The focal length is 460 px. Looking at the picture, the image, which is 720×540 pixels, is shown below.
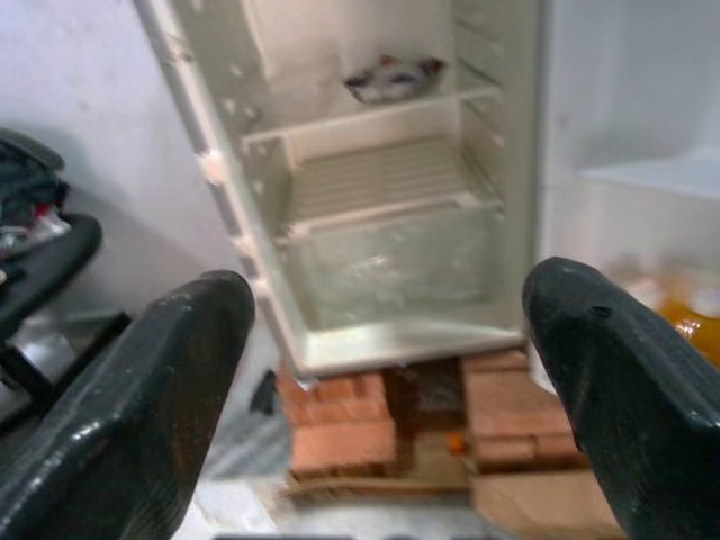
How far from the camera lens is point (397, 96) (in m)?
0.671

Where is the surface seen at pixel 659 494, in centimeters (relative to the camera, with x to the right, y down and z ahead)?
(4.0, 3.1, 6.2)

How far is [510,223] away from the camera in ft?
2.492

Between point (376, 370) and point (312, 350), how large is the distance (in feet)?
0.428

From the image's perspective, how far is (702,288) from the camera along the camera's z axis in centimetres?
52.5

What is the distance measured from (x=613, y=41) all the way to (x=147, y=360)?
535 mm

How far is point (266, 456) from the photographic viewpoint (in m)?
1.005

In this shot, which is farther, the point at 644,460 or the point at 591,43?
the point at 591,43

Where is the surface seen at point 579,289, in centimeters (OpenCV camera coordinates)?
(3.9, 0.4, 8.3)

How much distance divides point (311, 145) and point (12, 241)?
0.624 meters

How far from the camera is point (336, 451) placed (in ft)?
2.992

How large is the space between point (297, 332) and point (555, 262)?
783mm

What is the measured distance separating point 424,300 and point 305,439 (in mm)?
380

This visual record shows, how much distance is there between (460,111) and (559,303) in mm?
910

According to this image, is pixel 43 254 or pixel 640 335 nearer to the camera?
pixel 640 335

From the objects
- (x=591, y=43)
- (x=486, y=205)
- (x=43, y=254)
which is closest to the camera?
(x=591, y=43)

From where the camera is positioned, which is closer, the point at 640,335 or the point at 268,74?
the point at 640,335

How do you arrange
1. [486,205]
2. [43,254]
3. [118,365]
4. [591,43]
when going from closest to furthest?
[118,365]
[591,43]
[486,205]
[43,254]

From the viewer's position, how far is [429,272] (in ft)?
2.827

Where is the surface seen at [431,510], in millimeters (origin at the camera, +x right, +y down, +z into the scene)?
(124, 455, 858)

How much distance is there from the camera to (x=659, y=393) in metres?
0.060

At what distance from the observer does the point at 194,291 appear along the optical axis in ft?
0.262

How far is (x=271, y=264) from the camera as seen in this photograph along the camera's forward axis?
0.755 m
